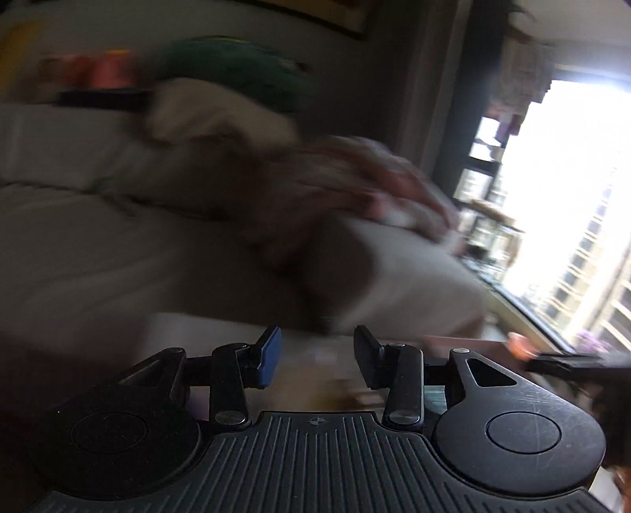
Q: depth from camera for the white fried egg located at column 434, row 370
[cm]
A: I can't see the white fried egg here.
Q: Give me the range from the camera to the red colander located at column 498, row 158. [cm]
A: I can't find the red colander in this picture.
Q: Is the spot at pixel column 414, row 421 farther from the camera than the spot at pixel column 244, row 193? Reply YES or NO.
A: NO
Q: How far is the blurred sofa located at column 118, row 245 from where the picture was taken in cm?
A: 52.9 cm
